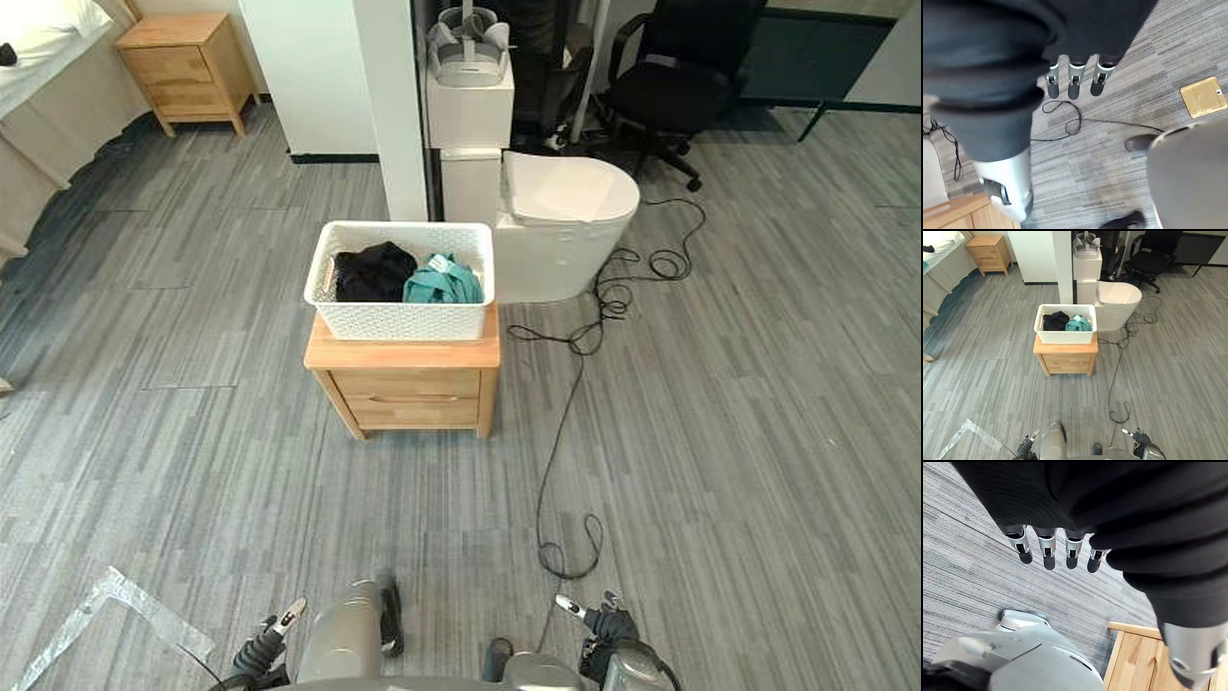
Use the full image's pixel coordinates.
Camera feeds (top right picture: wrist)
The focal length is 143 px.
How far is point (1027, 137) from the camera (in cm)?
7.5
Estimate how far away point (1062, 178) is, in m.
0.688
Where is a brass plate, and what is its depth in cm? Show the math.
Pixel: (1204, 95)
Endpoints: (1198, 82), (1209, 113)
Span in pixels = sqrt((1209 - 1198)**2 + (113 - 82)**2) = 33 px
Actual span ~ 12.2 cm
Distance from the camera = focal length * actual span / span in pixels = 143 * 12.2 / 33 = 52.9 cm
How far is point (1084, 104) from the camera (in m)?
0.678
